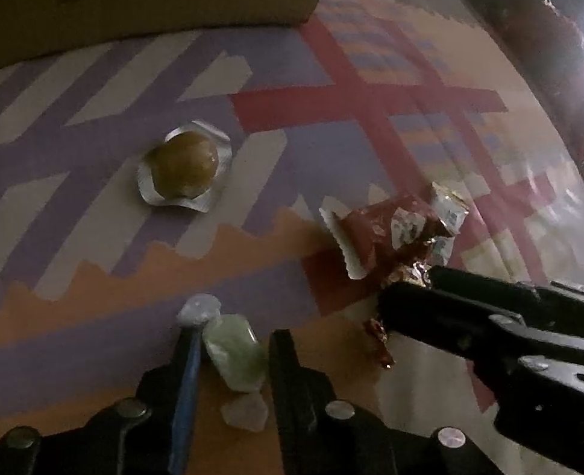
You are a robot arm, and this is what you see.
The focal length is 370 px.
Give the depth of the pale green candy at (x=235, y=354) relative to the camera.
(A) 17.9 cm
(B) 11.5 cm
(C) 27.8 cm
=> B
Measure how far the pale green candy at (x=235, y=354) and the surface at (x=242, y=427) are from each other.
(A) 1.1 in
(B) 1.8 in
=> A
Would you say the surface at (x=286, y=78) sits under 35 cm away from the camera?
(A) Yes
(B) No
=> A
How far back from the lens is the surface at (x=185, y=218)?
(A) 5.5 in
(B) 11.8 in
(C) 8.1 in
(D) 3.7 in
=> A
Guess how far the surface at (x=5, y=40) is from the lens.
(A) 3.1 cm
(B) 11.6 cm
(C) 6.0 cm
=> B
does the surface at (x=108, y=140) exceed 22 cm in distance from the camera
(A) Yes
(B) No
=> B
